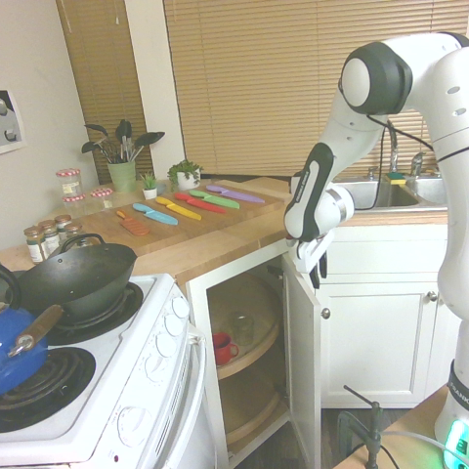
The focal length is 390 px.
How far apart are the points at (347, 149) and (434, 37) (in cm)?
23.3
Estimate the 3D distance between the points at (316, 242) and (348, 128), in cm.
39.7
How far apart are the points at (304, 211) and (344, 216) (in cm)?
12.2
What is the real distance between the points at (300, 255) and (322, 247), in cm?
11.3
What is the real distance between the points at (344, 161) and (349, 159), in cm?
1.0
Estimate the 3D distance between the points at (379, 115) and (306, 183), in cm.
19.9
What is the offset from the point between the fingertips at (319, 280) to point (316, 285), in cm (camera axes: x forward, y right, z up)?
-3.3, -1.7, -1.0
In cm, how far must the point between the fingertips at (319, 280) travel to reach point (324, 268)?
4.0
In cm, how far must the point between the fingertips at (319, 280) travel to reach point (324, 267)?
4.3
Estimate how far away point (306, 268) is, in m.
1.02
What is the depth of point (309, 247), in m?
1.02
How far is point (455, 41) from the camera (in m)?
0.58
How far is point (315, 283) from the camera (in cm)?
111.1
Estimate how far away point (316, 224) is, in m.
0.87
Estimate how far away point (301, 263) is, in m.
1.01
